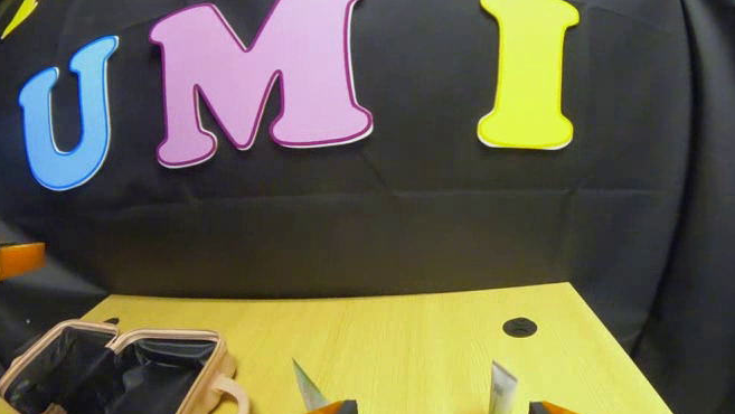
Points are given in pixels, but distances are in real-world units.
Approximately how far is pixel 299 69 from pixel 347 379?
1.617 feet

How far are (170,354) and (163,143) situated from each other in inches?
14.66

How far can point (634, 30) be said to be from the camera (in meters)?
0.428

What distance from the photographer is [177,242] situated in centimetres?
60.9

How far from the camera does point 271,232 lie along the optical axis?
0.592m

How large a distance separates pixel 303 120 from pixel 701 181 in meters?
0.723

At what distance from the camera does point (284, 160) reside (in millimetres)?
536

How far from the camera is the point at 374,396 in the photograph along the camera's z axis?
0.395 metres

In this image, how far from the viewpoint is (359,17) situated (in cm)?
45.7

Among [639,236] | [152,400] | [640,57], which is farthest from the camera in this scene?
[639,236]

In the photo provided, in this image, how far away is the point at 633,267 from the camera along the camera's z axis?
56.7 centimetres

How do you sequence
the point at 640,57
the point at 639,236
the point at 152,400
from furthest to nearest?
the point at 639,236
the point at 640,57
the point at 152,400

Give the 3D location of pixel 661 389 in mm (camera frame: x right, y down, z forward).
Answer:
(630, 444, 486)

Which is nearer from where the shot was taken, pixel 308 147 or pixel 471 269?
pixel 308 147

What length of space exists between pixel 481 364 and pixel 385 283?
9.86 inches

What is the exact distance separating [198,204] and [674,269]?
36.49 inches

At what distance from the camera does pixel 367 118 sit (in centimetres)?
50.8

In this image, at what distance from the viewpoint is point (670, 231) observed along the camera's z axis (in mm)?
534

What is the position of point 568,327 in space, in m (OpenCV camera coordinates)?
(0.311, 0.211, 0.467)

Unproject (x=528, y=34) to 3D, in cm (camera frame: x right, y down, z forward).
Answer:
(22.5, -31.1, 45.2)

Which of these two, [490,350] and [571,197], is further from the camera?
[571,197]

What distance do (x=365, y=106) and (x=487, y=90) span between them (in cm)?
18.0

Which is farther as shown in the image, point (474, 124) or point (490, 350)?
point (474, 124)
